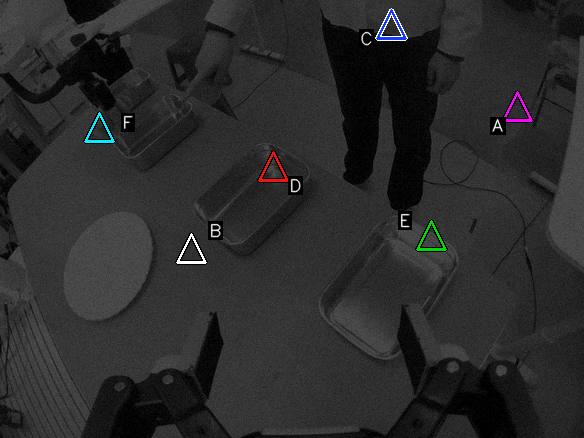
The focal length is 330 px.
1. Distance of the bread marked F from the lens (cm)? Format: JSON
{"value_cm": 54.9}
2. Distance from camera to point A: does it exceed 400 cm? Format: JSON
{"value": false}
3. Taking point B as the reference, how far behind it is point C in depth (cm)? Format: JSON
{"value_cm": 11.2}
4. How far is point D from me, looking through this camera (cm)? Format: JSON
{"value_cm": 59.8}
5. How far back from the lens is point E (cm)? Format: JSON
{"value_cm": 43.7}
